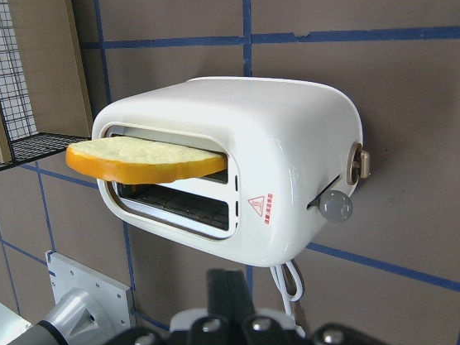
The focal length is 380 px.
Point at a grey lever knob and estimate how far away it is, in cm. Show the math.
Pixel: (336, 206)
Opposite edges: (335, 190), (335, 222)
Size in pixels = 222 − 190 = 32 px
True size ≈ 2.3 cm
Depth = focal length × true size / size in pixels = 380 × 2.3 / 32 = 27.3 cm
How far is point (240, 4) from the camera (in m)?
0.42
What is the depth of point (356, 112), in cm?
36.7
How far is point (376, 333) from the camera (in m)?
0.44
